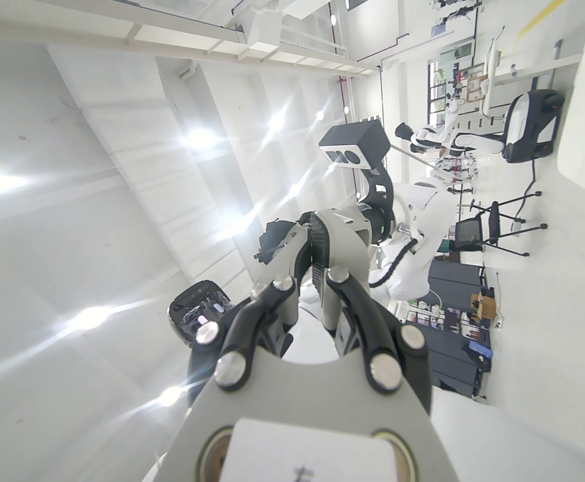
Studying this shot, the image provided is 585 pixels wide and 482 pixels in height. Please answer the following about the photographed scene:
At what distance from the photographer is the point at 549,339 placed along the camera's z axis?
155.8cm

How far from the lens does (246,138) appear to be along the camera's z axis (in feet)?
12.71

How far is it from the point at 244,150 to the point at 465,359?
500.3 cm

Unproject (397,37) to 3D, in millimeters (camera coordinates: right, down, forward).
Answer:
(2402, -5164, 5591)

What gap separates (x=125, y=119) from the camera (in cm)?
231.6

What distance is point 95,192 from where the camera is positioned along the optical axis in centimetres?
238.6

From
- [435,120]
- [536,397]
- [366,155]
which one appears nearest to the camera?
[366,155]

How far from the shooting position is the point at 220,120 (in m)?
3.35

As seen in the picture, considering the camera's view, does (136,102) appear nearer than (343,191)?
Yes

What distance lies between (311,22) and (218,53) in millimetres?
3493

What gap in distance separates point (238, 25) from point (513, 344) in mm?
5273

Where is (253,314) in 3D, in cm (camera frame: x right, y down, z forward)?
(-2.2, 3.6, 8.1)

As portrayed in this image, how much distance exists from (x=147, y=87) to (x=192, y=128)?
2.375ft

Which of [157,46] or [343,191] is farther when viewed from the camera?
[343,191]

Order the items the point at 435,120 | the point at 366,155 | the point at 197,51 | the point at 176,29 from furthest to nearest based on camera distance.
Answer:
the point at 435,120 → the point at 197,51 → the point at 176,29 → the point at 366,155

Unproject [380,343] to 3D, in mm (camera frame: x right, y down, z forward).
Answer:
(24, 41, 69)

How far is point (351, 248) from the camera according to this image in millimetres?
111

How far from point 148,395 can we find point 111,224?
8.056ft

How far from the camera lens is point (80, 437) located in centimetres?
225.4

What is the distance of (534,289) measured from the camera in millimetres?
1898

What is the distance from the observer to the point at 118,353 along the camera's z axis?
2612mm

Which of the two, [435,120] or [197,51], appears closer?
[197,51]

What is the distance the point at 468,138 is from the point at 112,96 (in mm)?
3978
